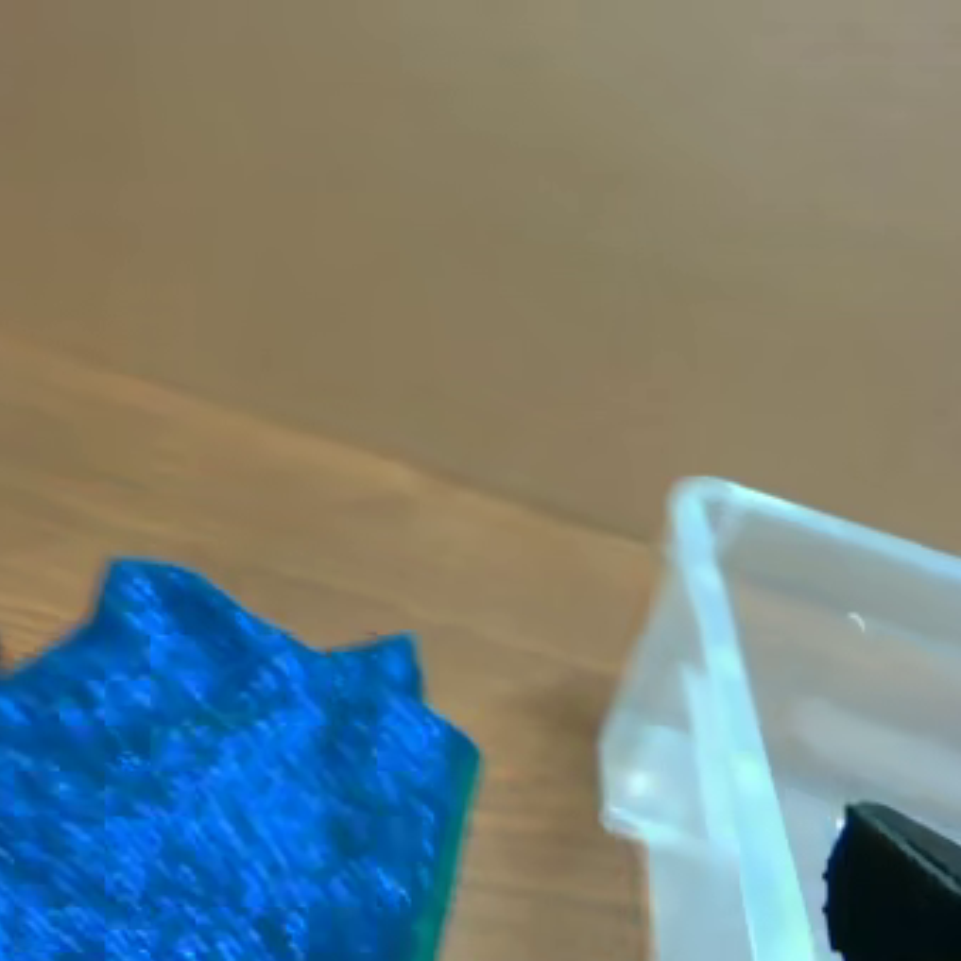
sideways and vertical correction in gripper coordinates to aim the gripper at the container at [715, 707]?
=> Go 0.101 metres right and 0.102 metres down.
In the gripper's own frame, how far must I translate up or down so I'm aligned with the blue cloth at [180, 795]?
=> The gripper should go 0.136 metres down.
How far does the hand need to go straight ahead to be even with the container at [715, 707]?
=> Around 0.153 metres forward.
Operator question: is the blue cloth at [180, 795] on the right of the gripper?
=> no
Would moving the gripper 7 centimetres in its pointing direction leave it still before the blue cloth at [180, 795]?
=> yes
